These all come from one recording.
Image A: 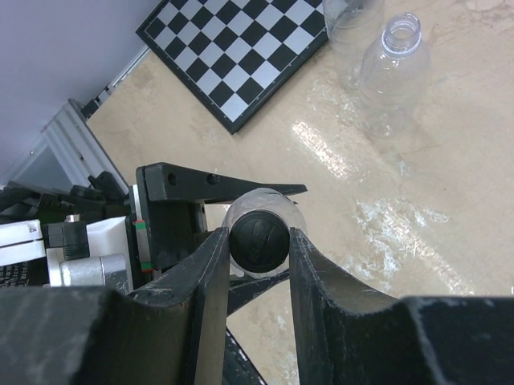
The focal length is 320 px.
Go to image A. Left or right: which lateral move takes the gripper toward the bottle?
Right.
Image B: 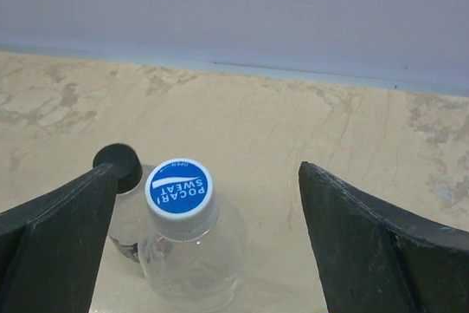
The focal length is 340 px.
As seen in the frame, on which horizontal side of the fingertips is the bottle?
Left.
